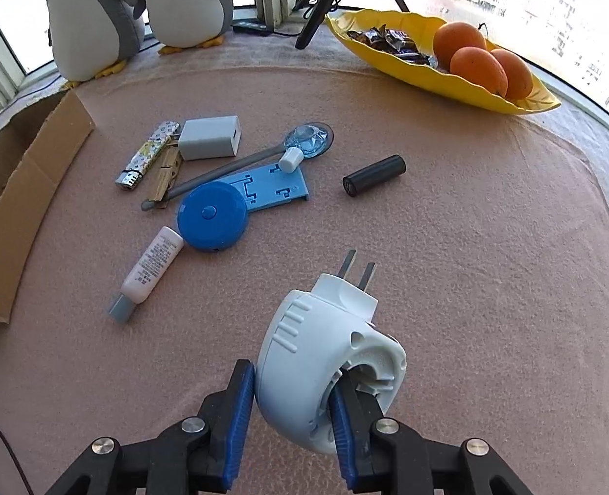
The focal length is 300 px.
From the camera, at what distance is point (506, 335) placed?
0.570 ft

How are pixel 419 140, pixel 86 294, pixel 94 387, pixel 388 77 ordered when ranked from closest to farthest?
pixel 94 387, pixel 86 294, pixel 419 140, pixel 388 77

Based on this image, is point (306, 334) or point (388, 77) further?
point (388, 77)

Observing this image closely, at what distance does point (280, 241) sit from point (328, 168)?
0.076 metres

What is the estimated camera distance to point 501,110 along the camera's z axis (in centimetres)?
25.9

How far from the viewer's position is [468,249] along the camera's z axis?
0.668ft

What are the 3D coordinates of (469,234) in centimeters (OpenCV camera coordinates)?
(12.7, -1.3, 21.0)

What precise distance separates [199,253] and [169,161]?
92 millimetres

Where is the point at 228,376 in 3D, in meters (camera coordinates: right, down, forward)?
(-0.045, 0.075, 0.164)

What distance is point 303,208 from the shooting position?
0.218 meters

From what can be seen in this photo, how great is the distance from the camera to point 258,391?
103 millimetres

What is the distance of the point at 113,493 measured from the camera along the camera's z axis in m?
0.043

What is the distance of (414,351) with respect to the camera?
17.1cm

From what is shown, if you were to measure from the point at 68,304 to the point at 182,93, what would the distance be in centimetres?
25.4

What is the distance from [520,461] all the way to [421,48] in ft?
1.556

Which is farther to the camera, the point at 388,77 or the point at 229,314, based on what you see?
the point at 388,77

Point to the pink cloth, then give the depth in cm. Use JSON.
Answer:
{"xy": [508, 293], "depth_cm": 18.8}

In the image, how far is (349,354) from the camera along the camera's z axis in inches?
3.73
